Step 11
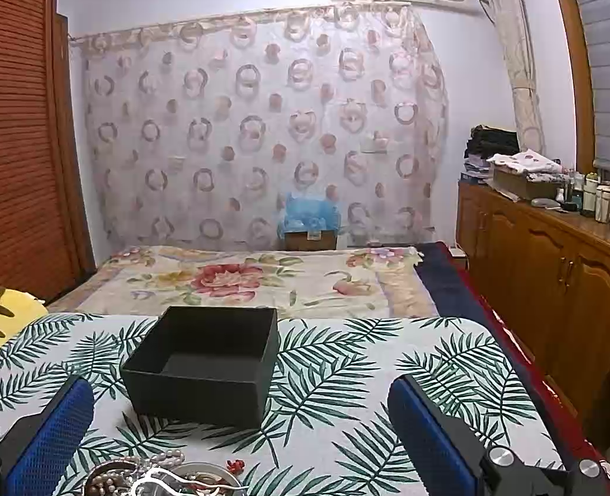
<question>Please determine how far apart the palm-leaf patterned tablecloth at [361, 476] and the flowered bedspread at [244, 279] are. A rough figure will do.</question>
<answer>1114 millimeters</answer>
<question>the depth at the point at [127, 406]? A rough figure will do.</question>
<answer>306 millimeters</answer>
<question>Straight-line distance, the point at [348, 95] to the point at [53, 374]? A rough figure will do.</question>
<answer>2094 millimeters</answer>
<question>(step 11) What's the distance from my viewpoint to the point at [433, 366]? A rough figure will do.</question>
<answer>369 millimeters</answer>
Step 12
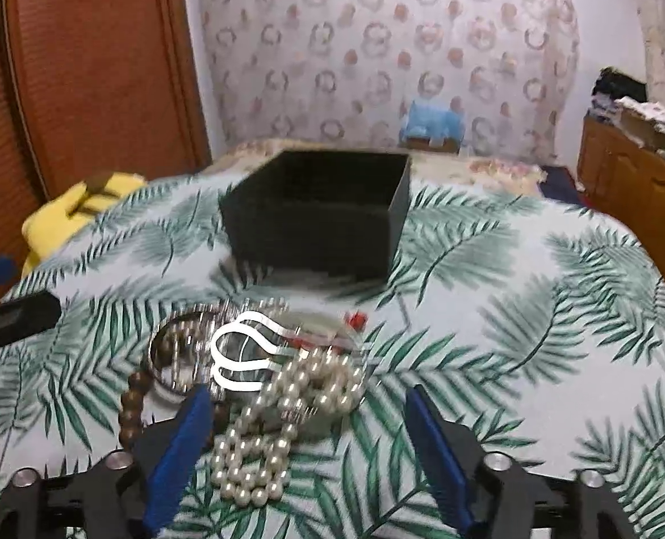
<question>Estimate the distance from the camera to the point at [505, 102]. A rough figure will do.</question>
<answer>1715 millimeters</answer>
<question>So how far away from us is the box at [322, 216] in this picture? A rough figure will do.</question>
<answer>227 millimeters</answer>
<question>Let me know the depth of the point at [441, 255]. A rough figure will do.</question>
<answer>269 millimeters</answer>
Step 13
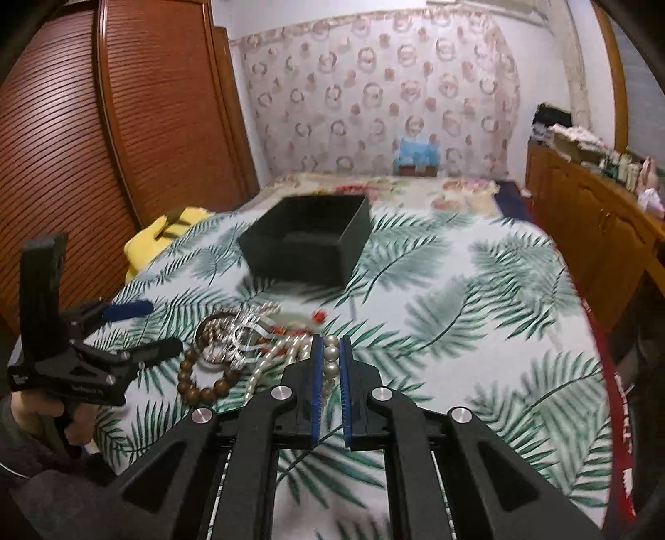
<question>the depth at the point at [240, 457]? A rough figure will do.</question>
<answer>48 millimeters</answer>
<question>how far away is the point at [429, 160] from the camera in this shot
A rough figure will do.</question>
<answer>1736 millimeters</answer>
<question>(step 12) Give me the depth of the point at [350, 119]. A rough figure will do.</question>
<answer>2040 millimeters</answer>
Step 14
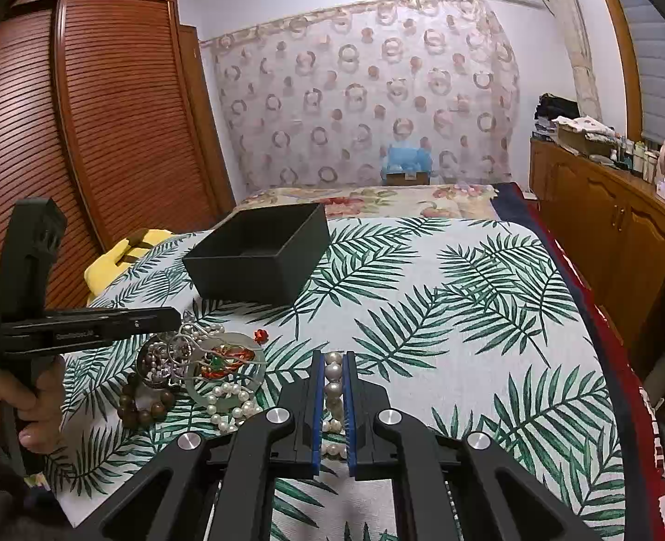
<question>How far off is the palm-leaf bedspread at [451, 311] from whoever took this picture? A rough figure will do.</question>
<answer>226 millimeters</answer>
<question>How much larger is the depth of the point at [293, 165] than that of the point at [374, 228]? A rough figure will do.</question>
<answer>1819 millimeters</answer>
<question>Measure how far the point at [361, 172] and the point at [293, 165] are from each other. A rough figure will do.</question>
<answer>553 millimeters</answer>
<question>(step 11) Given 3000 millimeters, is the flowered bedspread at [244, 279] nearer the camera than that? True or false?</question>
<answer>True</answer>
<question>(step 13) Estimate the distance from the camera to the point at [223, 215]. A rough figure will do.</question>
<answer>518 millimeters</answer>
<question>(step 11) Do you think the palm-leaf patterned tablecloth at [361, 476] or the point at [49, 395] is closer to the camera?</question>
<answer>The palm-leaf patterned tablecloth at [361, 476]</answer>
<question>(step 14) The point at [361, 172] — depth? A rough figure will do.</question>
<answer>2108 millimeters</answer>
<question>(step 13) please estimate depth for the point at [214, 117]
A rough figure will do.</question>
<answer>1052 millimeters</answer>
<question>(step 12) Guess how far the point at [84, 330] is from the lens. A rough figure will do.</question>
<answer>222 millimeters</answer>
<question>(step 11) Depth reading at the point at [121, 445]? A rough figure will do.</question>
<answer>256 millimeters</answer>
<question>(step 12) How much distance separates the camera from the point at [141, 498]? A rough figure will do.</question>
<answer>55 millimeters</answer>
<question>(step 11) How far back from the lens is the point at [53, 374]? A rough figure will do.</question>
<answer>338 millimeters</answer>
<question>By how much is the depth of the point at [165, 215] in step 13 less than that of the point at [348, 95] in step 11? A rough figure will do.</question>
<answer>1356 millimeters</answer>
